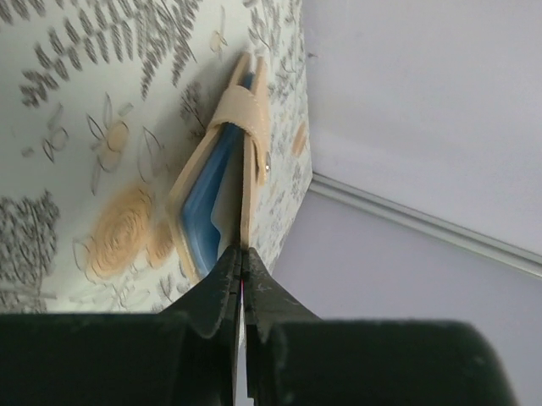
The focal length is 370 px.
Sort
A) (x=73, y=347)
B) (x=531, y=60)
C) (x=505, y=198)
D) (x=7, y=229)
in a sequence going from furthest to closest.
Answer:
(x=505, y=198)
(x=531, y=60)
(x=7, y=229)
(x=73, y=347)

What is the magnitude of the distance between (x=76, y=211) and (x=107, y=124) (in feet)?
0.09

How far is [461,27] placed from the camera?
0.751ft

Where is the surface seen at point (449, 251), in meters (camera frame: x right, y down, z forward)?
(0.298, 0.082, 0.631)

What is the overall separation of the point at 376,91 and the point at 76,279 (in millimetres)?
294

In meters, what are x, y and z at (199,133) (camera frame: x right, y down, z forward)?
(-0.034, -0.033, 0.169)

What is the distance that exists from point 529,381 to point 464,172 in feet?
1.29

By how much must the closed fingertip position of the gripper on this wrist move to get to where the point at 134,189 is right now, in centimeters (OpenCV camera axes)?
(-3.9, -2.5, -1.4)

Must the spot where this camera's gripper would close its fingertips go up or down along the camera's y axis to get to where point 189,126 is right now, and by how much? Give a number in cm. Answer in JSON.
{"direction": "up", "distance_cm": 5.4}

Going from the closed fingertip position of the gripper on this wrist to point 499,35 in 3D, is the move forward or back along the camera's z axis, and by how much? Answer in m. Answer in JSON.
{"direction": "forward", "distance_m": 0.076}

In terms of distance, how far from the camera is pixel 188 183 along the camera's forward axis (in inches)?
5.67

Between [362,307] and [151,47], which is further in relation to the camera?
[362,307]

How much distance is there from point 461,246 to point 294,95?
0.47 metres

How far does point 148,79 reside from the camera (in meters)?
0.12

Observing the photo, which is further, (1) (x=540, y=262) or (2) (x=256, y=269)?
(1) (x=540, y=262)

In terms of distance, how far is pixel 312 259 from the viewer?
65.3cm

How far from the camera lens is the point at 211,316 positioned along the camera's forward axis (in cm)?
7.6

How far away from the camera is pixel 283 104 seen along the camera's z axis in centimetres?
28.3

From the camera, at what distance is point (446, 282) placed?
2.040 feet

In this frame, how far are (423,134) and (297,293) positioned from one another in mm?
368

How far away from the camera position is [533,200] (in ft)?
1.37

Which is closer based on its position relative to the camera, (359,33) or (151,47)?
(151,47)

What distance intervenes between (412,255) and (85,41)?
0.63 meters

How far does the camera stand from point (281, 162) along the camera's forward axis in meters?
0.36

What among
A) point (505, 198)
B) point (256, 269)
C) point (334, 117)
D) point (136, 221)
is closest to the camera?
point (256, 269)

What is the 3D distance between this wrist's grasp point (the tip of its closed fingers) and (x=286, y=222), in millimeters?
392

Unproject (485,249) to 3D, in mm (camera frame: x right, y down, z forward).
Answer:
(349, 75, 615)
